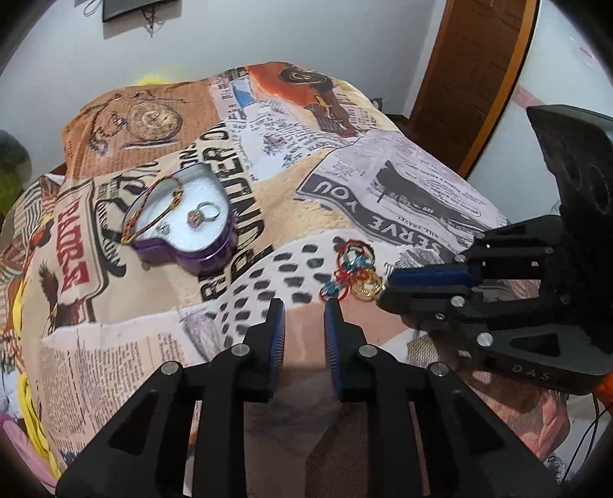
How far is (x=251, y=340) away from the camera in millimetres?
87

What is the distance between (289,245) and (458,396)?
13.1 cm

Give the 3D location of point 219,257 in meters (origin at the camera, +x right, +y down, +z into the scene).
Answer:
(-0.067, 0.008, 0.173)

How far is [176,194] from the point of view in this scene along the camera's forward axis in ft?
0.609

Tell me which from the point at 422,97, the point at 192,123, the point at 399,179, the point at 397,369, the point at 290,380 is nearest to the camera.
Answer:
the point at 397,369

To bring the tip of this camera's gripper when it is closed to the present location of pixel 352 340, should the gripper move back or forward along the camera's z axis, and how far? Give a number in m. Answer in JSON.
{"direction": "back", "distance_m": 0.044}

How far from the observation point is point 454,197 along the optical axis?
26.6cm

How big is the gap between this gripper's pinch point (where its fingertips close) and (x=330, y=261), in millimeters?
36

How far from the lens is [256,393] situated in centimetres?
6.4

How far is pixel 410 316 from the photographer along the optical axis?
12.4 cm

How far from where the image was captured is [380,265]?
156 millimetres

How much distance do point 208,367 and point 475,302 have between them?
122 millimetres

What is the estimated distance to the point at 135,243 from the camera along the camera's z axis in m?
0.148

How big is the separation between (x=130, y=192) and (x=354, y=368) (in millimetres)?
277

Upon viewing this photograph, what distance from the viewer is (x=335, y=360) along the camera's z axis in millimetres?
78

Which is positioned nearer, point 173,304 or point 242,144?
point 173,304

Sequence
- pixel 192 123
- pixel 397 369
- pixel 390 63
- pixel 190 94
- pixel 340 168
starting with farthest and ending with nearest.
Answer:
pixel 390 63, pixel 190 94, pixel 192 123, pixel 340 168, pixel 397 369

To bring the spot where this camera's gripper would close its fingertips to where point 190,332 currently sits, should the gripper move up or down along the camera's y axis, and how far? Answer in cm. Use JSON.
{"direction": "down", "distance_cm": 2.5}

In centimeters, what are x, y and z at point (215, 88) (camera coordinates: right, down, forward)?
(-26.7, -46.1, 53.3)

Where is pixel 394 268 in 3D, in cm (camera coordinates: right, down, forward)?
(6.1, 1.5, 15.5)

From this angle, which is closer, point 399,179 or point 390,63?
point 399,179

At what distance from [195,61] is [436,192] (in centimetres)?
131.5

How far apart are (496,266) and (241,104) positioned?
0.615 metres

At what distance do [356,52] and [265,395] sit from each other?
6.033ft

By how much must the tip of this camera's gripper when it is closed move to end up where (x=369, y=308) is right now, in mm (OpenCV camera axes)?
(36, 2, 0)

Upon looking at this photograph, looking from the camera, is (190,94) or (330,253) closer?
(330,253)

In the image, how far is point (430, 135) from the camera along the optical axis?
1.682m
